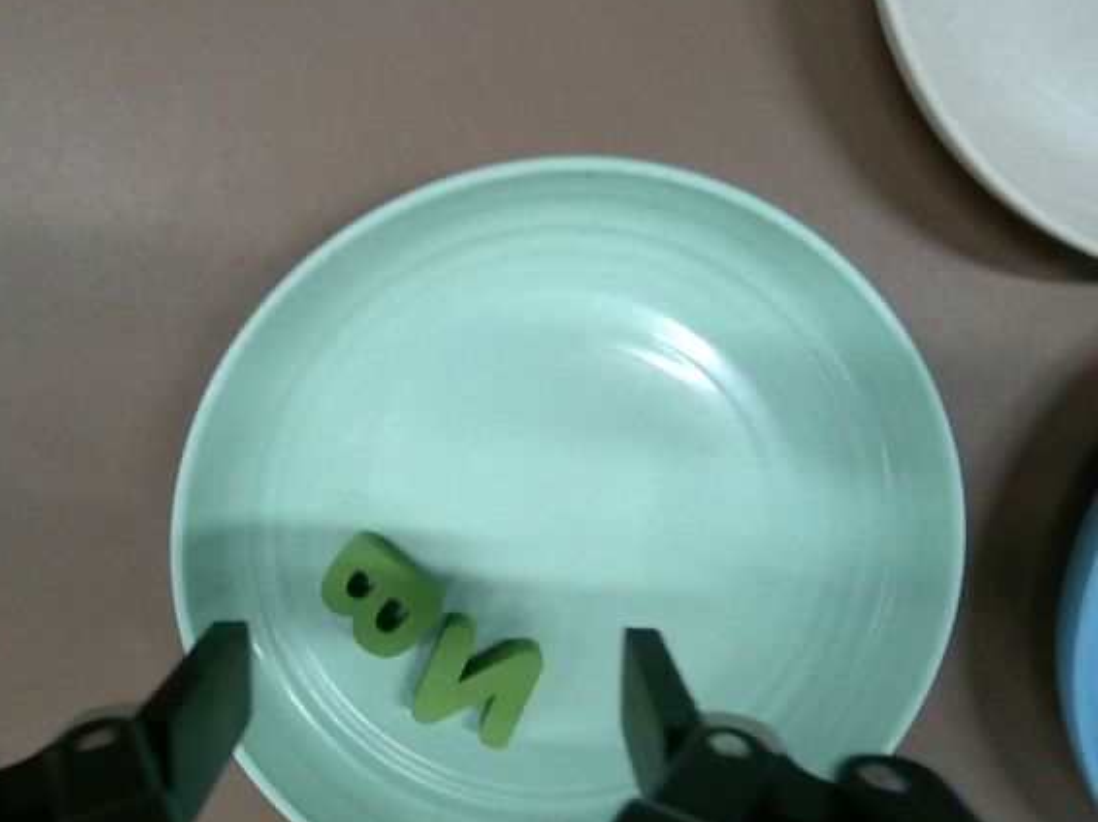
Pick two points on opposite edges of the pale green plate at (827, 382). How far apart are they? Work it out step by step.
True size ≈ 19.3 cm
Edges: (177, 611), (933, 390)
Size in the image = √((933 - 177)² + (611 - 390)²) = 788 px
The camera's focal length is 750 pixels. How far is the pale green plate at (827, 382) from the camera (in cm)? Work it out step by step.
Distance from the camera = focal length × true size / size in the image = 750 × 19.3 / 788 = 18.4 cm
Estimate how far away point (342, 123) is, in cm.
19.6
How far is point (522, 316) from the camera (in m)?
0.200
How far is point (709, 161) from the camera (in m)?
0.200
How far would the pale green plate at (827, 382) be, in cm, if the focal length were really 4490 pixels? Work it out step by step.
Distance from the camera = focal length × true size / size in the image = 4490 × 19.3 / 788 = 110.0 cm
